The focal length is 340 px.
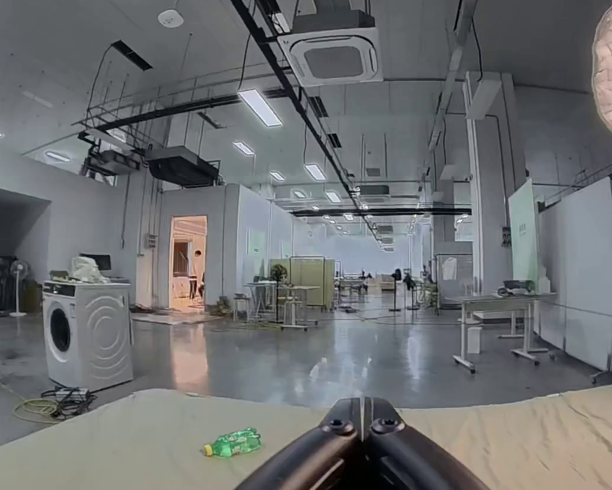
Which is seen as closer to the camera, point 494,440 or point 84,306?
point 494,440

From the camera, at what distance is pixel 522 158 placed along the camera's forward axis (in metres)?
5.471

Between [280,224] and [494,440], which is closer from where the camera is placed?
[494,440]

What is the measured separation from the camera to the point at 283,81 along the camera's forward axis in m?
4.412

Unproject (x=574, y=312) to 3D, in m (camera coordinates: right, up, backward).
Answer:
(2.773, -0.714, -2.715)

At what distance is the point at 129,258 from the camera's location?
7.184m

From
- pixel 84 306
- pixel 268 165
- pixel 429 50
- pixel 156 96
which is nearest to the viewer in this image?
pixel 84 306

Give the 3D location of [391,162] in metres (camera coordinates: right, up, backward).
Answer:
(2.075, 2.061, -8.052)

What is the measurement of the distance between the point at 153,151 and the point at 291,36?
4809 millimetres

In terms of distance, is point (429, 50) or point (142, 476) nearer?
point (142, 476)

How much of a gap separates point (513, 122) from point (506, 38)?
1.750 metres

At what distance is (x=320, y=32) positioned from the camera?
2.945m

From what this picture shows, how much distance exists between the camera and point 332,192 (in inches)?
315.09

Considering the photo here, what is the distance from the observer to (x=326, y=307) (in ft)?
23.335

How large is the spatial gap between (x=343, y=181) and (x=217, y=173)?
300.5 cm

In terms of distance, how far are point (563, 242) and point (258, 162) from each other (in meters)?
6.902

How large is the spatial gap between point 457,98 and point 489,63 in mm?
1108

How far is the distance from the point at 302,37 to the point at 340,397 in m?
3.371

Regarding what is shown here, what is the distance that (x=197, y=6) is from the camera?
4.556 meters

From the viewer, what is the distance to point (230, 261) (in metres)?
7.270

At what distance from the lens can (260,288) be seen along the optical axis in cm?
684.9

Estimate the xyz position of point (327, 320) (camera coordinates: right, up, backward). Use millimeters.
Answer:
(406, -1484, -6518)

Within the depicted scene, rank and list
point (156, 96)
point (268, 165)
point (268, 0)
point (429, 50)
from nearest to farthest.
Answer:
1. point (268, 0)
2. point (429, 50)
3. point (156, 96)
4. point (268, 165)
